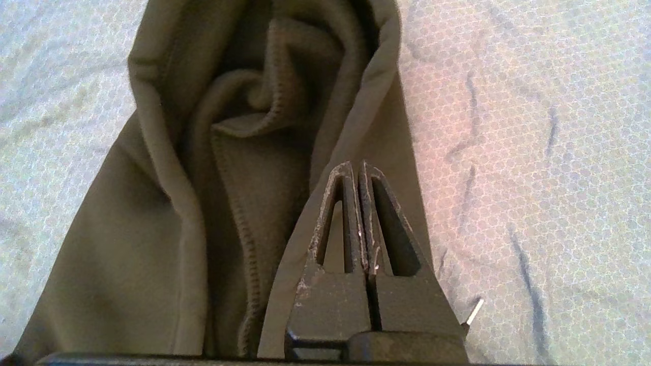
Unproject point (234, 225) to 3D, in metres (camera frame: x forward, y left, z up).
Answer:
(0.187, 0.053, -0.024)

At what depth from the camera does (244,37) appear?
20.5 cm

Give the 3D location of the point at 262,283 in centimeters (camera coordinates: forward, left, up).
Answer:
(17.2, 3.4, -5.2)

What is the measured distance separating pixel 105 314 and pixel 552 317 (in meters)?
0.264

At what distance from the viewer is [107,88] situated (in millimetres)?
220

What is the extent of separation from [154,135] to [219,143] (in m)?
0.044

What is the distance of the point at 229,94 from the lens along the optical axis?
205 mm

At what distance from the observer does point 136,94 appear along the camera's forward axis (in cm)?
16.8

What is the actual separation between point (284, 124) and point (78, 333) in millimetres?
148

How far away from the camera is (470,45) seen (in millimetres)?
251

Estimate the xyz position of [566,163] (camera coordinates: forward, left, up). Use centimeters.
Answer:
(23.7, -17.5, 1.5)

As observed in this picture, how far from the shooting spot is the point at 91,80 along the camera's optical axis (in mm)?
221

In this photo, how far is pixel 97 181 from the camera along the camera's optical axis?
0.609ft

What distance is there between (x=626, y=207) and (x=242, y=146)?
27.1 centimetres

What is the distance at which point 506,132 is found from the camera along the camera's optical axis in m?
0.240

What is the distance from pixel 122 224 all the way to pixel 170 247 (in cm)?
2.9

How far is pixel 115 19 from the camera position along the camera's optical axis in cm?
23.3

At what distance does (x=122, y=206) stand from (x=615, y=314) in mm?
316
